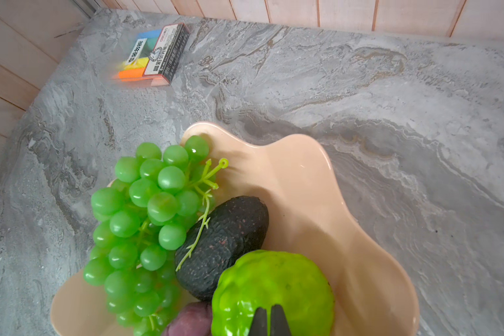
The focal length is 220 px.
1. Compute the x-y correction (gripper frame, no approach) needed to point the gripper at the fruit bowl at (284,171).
1.6 centimetres right, 2.6 centimetres up
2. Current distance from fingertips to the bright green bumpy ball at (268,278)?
3.2 centimetres
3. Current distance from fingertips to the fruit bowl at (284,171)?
9.9 centimetres
